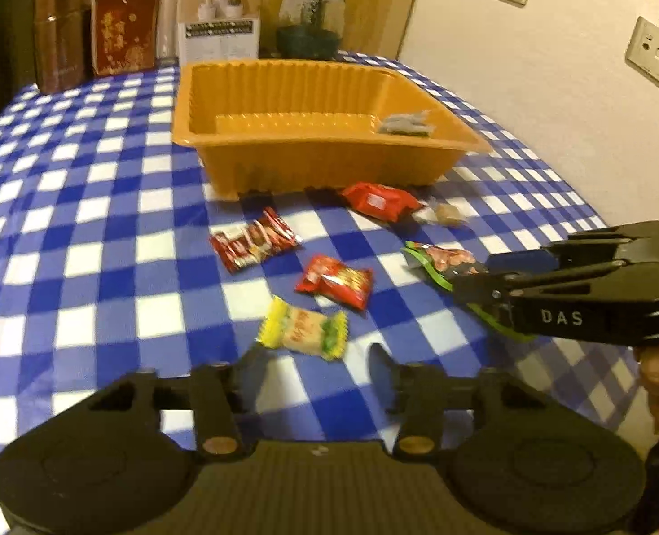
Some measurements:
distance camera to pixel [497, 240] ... 28.3 cm
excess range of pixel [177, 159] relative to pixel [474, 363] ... 8.8 cm
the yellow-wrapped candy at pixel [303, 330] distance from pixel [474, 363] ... 11.0 cm
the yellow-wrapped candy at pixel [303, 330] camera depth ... 17.8 cm
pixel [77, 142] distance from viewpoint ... 27.1 cm
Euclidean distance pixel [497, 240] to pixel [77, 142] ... 44.5 cm
